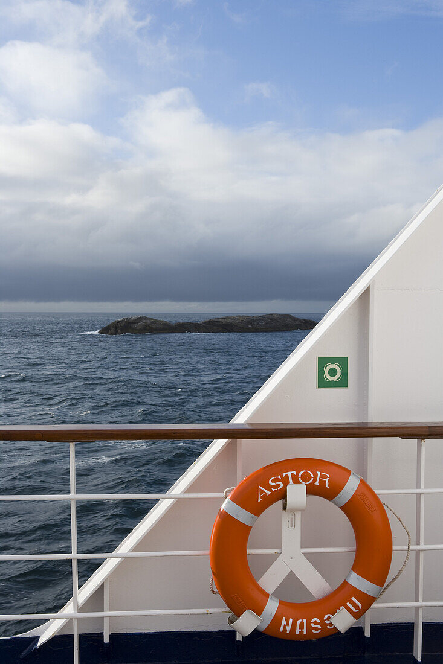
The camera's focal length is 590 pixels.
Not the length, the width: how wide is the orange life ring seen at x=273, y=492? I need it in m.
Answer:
About 0.74 m
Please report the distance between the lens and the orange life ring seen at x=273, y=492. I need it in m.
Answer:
About 2.34 m
